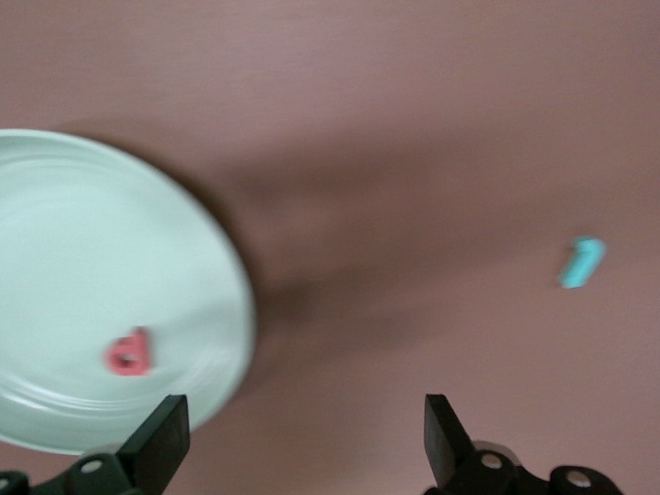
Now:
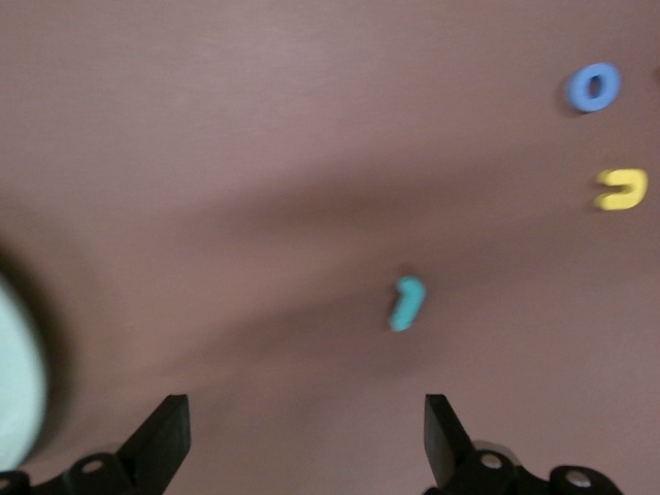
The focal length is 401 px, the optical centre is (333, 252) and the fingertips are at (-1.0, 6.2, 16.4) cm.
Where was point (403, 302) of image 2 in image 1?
[578, 261]
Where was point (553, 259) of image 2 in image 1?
out of view
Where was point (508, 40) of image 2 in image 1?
out of view
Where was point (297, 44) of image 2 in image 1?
out of view
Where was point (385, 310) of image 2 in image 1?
[554, 268]
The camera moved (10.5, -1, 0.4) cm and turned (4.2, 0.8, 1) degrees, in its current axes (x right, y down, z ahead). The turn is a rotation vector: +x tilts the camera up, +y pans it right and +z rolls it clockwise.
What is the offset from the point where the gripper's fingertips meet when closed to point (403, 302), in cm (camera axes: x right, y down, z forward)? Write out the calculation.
Same point in image 1: (578, 261)
Lens distortion: small
With the camera's turn undone = (578, 261) rotated by (-4.2, -0.8, -1) degrees = (572, 286)
Shift in x = 572 − 403 = 169 px
Pixels from centre = 572 − 333 = 239 px
Depth = (focal length × move right − pixels from centre × move ahead) / shift = (401 × 10.5 − 239 × 0.4) / 169 = (4210.5 − 95.6) / 169 = 4114.9 / 169 = 24.3 cm
Right of the camera = (x − centre x) × depth / focal length = (403 − 333) × 24.3 / 401 = 4.2 cm
Down from the camera = (y − centre y) × depth / focal length = (302 − 252) × 24.3 / 401 = 3.0 cm
From the fingertips = (right, down, depth) − fingertips = (4.2, 3.0, 24.3) − (-1.0, 6.2, 16.4) = (5.2, -3.2, 7.9) cm
Is that point where the fingertips would close? no
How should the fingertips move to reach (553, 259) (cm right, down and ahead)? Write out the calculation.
Same point in image 1: out of view, so can't triangulate
Depth ≈ 24.8 cm
Right of the camera = (x − centre x) × depth / focal length = (553 − 333) × 24.8 / 401 = 13.6 cm
Down from the camera = (y − centre y) × depth / focal length = (259 − 252) × 24.8 / 401 = 0.4 cm
From the fingertips = (right, down, depth) − fingertips = (13.6, 0.4, 24.8) − (-1.0, 6.2, 16.4) = (14.6, -5.8, 8.4) cm
Is that point where the fingertips would close? no
